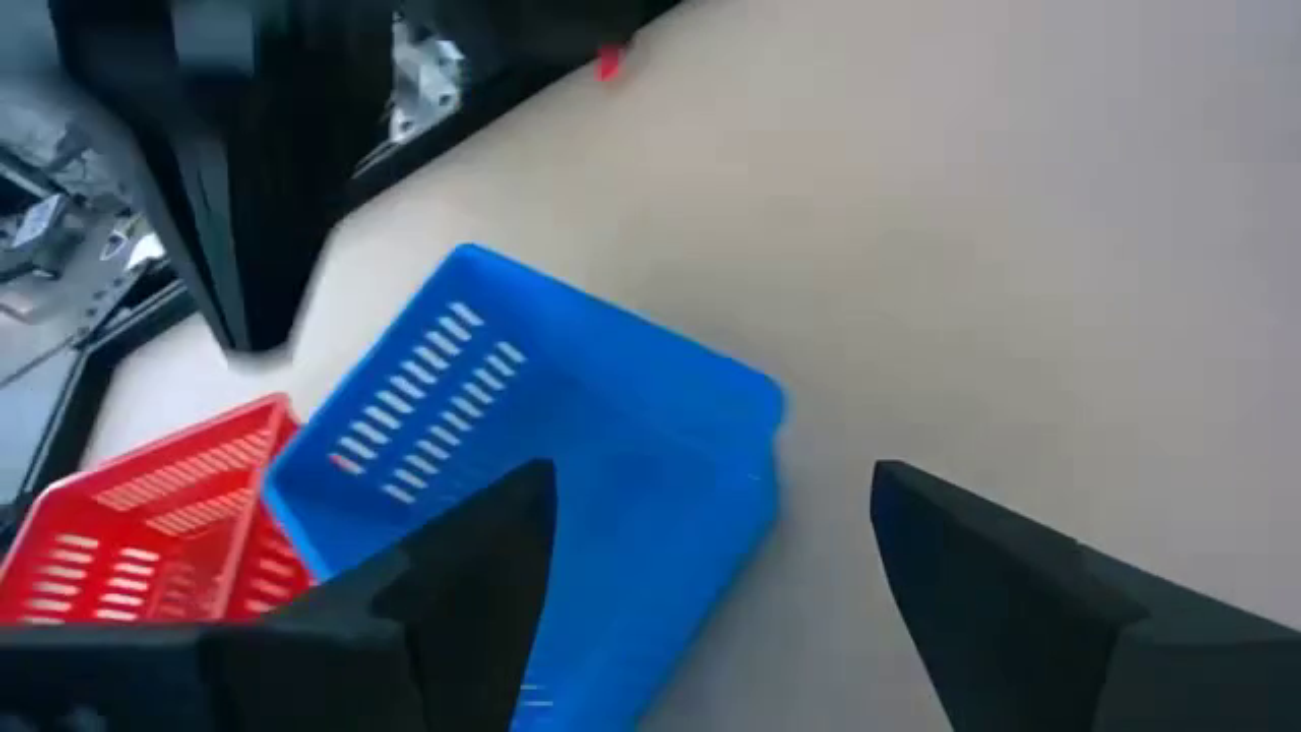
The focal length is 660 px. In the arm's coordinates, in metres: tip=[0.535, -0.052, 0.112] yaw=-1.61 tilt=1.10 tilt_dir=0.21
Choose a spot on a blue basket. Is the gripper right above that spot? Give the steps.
Blue basket: pixel (513, 373)
Going straight down, the gripper lands at: (848, 645)
Error right in the picture ≈ -0.111 m
Error up in the picture ≈ 0.117 m
Picture right, in the arm's axes = (cos(yaw), sin(yaw)) = (cos(-1.61), sin(-1.61)) = (-0.039, -0.999)
Picture up, in the arm's axes = (-sin(yaw), cos(yaw)) = (0.999, -0.039)
Move = error right × picture right + error up × picture up = -0.111 × (-0.039, -0.999) + 0.117 × (0.999, -0.039) = (0.121, 0.106) m
Goal = tip + move = (0.535, -0.052) + (0.121, 0.106) = (0.656, 0.054) m
Length of the move = √(0.121² + 0.106²) = 0.161 m
Lined up (within 0.02 m)? 0.161 ≥ 0.02, so no
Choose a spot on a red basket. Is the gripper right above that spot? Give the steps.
Red basket: pixel (151, 541)
Going straight down, the gripper lands at: (848, 645)
Error right in the picture ≈ -0.310 m
Error up in the picture ≈ 0.081 m
Picture right, in the arm's axes = (cos(yaw), sin(yaw)) = (cos(-1.61), sin(-1.61)) = (-0.039, -0.999)
Picture up, in the arm's axes = (-sin(yaw), cos(yaw)) = (0.999, -0.039)
Move = error right × picture right + error up × picture up = -0.310 × (-0.039, -0.999) + 0.081 × (0.999, -0.039) = (0.093, 0.307) m
Goal = tip + move = (0.535, -0.052) + (0.093, 0.307) = (0.628, 0.255) m
Length of the move = √(0.093² + 0.307²) = 0.321 m
Lined up (within 0.02 m)? 0.321 ≥ 0.02, so no
